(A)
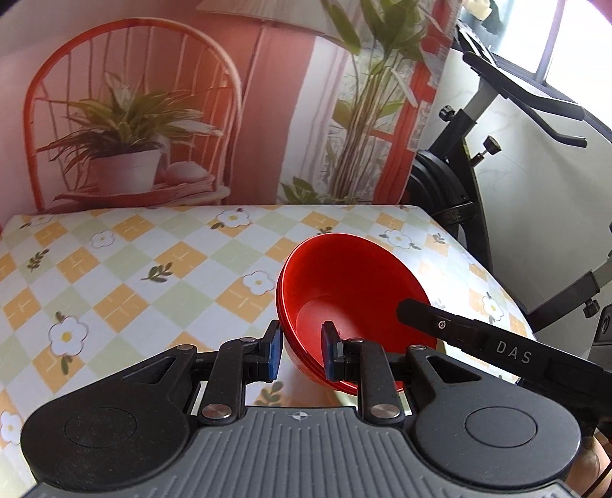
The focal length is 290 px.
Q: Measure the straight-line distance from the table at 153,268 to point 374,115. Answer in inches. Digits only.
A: 22.5
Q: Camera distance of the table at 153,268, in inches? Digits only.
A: 13.9
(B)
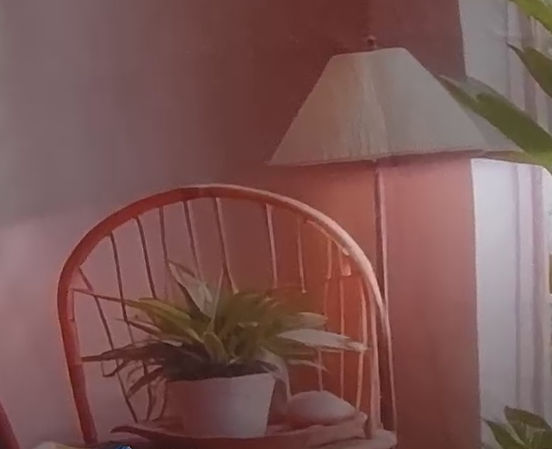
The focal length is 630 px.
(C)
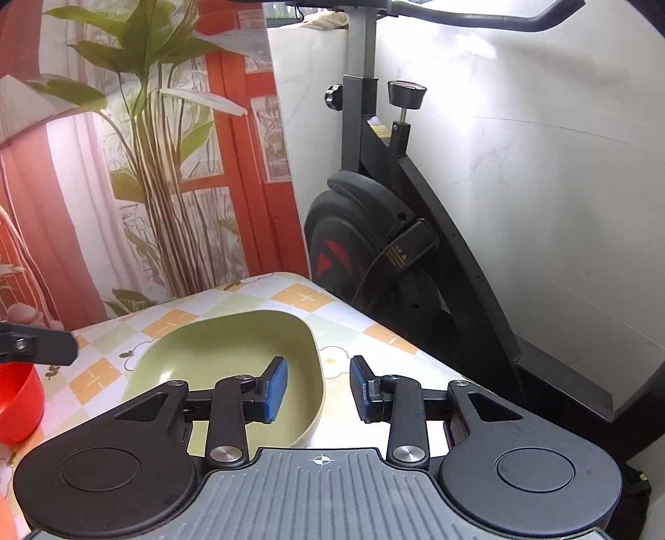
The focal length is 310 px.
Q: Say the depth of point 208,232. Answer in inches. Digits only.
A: 19.3
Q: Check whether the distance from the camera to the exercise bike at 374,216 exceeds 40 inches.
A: No
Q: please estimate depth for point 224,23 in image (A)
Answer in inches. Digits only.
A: 13.0
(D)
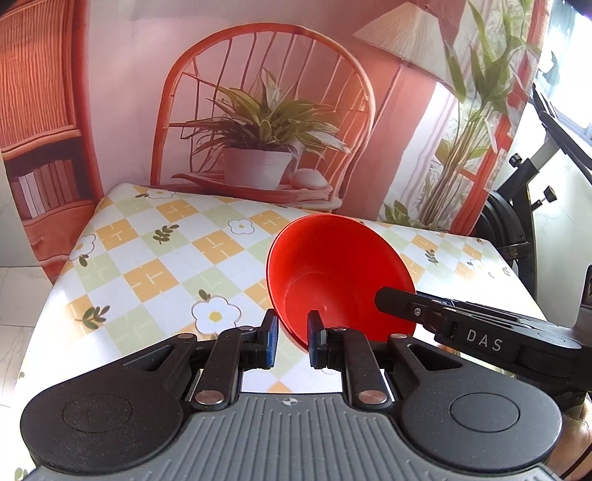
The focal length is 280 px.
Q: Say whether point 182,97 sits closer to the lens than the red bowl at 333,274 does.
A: No
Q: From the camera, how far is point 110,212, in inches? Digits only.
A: 15.3
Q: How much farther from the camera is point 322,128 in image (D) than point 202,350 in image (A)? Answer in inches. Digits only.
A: 8.4
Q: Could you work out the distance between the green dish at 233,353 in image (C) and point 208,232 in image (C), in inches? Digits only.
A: 11.7
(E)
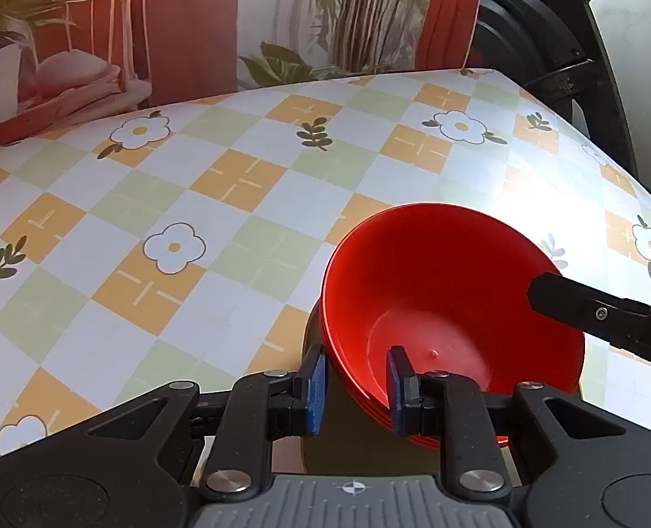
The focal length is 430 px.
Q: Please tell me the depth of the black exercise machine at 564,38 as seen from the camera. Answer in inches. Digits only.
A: 22.2
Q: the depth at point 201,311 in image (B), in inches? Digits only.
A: 30.9
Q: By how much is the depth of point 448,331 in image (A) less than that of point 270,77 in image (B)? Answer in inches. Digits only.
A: 21.6
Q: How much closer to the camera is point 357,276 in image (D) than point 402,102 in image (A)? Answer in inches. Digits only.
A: 15.3
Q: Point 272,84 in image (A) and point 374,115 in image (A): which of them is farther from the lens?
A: point 374,115 in image (A)
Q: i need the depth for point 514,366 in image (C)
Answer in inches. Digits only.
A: 13.2
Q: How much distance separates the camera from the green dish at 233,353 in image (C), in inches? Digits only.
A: 10.2
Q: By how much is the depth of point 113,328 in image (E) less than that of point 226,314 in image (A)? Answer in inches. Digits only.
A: 3.7
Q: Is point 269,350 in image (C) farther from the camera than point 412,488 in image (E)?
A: Yes
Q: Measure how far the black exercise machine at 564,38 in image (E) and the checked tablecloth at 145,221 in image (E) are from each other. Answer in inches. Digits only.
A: 26.9
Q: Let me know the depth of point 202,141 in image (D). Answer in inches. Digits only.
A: 18.4
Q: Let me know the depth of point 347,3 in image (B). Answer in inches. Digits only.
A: 26.9
